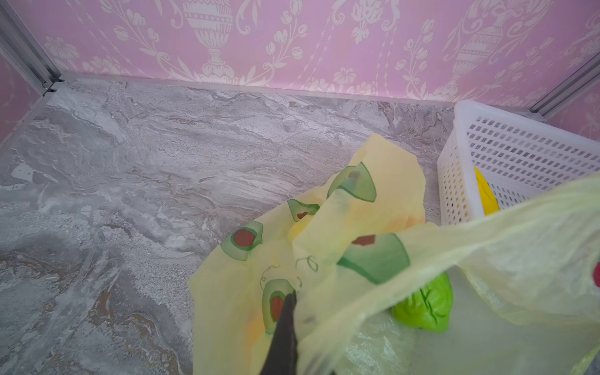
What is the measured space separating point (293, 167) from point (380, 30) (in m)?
0.31

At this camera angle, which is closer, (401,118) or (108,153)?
(108,153)

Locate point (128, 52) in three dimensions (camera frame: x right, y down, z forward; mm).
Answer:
(-327, -237, 406)

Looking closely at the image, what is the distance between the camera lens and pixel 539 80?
0.54 metres

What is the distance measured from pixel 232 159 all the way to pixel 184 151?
7.8 cm

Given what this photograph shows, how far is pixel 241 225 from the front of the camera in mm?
292

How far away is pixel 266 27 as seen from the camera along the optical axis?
391mm

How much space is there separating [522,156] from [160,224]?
59.2 centimetres

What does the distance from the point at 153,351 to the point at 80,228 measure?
6.73 inches

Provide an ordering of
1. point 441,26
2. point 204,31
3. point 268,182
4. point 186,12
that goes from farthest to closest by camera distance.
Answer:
point 441,26 > point 204,31 > point 186,12 > point 268,182

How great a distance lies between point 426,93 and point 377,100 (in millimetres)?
153

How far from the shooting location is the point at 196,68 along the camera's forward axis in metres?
0.44

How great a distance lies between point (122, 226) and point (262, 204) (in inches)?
7.08

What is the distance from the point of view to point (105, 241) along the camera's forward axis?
25.8 centimetres

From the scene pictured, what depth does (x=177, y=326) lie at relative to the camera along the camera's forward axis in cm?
22.5

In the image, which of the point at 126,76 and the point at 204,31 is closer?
the point at 204,31

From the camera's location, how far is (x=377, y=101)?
49.2 cm

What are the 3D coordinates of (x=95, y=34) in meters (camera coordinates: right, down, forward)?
(-0.363, -0.251, 0.377)

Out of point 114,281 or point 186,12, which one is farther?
point 186,12

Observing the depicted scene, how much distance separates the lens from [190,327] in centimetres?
22.6

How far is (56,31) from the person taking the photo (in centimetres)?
37.0

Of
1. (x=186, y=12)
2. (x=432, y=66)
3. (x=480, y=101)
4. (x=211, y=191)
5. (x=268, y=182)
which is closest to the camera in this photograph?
(x=211, y=191)

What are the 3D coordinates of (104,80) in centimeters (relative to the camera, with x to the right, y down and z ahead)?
(-36.5, -18.3, 39.8)
